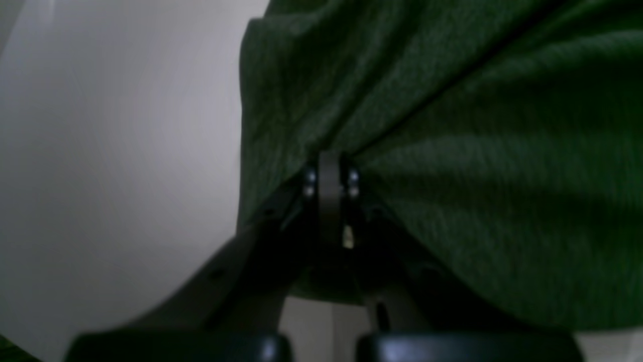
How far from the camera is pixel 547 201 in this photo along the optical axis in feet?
0.350

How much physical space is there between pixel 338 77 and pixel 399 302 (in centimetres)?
10.4

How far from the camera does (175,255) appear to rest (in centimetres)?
14.8

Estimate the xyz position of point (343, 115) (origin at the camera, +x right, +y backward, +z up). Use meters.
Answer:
(0.008, -0.129, 0.032)

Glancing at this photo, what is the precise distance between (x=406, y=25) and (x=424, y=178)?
0.070 meters

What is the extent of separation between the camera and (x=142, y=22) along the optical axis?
16.4cm

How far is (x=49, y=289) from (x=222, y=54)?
19.5 cm

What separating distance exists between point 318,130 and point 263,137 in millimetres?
29

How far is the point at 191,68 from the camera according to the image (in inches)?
5.94

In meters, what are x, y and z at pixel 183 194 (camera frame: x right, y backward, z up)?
(-0.078, -0.148, -0.006)

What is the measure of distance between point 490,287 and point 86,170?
23.6 centimetres

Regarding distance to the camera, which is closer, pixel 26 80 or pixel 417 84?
pixel 417 84

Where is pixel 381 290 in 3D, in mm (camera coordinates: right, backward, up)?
(15, -77, -30)

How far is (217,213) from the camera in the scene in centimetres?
14.1

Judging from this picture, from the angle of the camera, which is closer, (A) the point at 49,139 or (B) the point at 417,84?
(B) the point at 417,84

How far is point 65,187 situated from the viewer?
0.180m

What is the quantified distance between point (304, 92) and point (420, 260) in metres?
0.099

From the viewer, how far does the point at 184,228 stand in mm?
146

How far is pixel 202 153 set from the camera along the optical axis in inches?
5.73

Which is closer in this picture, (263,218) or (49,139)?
(263,218)

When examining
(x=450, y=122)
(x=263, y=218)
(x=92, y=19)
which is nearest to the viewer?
(x=263, y=218)

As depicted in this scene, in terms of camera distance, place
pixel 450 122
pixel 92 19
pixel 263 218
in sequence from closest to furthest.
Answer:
pixel 263 218, pixel 450 122, pixel 92 19

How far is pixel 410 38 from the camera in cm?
12.5
